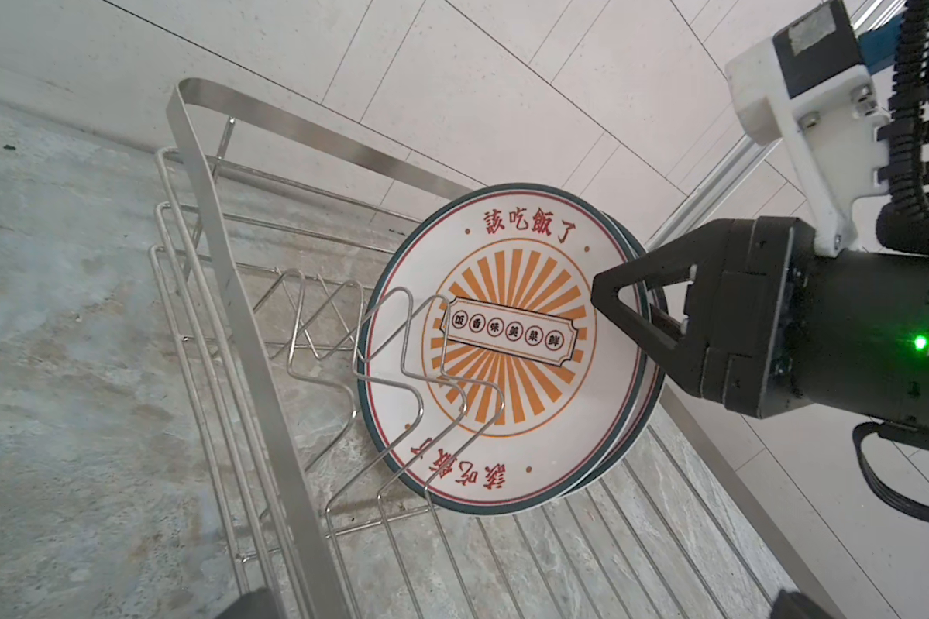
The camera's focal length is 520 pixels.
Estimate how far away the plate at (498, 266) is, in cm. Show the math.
Real span: about 18.3 cm
Edge pixels: (473, 192), (525, 508)
Span in the image = sqrt((525 - 473)^2 + (508 - 192)^2) = 320 px
Distance from the camera = focal length * real span / span in the image = 520 * 18.3 / 320 = 29.7 cm
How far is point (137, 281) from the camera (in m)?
0.291
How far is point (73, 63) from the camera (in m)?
0.342
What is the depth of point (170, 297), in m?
0.297
